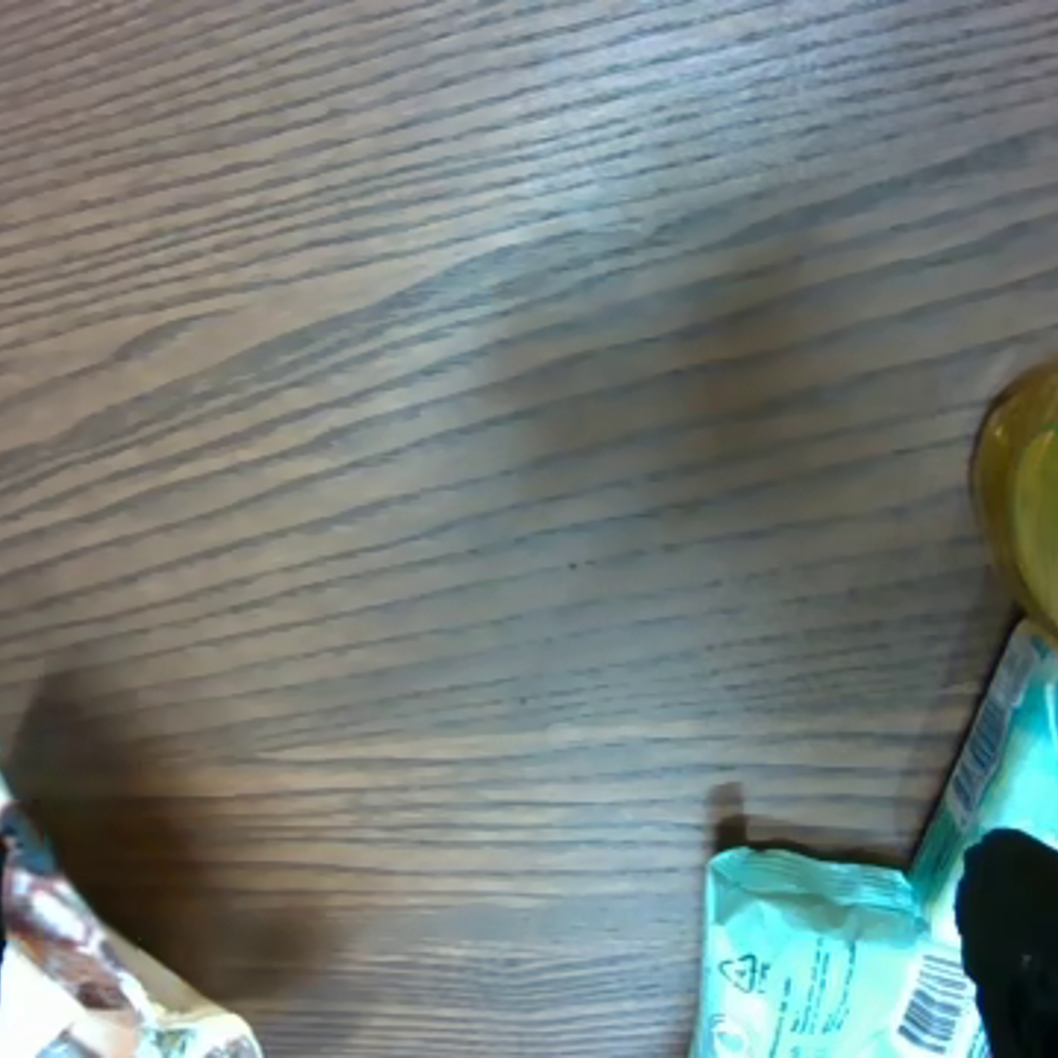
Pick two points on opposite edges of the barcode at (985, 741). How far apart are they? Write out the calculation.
Physical size ≈ 4.7 cm
Opposite edges: (955, 822), (1025, 635)
Apparent size = √((1025 − 955)² + (822 − 635)²) = 200 px
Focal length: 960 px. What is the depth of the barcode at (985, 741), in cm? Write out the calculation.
Depth = focal length × physical size / apparent size = 960 × 4.7 / 200 = 22.6 cm
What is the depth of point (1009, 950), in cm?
8.6
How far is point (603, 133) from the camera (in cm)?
20.3
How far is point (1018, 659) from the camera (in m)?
0.210
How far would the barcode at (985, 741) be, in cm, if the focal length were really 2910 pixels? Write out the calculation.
Depth = focal length × physical size / apparent size = 2910 × 4.7 / 200 = 68.4 cm
